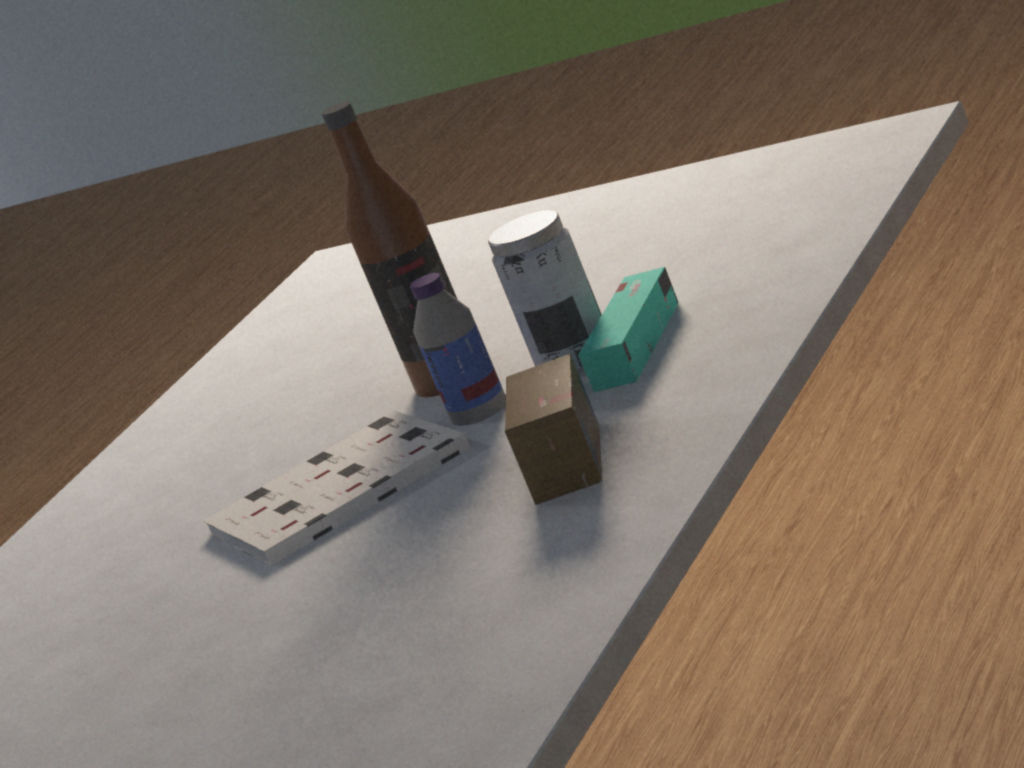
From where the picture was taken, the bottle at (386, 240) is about 244 centimeters away.
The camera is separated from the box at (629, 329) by 234 centimeters.
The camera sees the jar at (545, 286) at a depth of 237 centimeters.
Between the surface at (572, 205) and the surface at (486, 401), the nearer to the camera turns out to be the surface at (486, 401).
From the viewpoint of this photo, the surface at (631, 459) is 217 centimeters away.
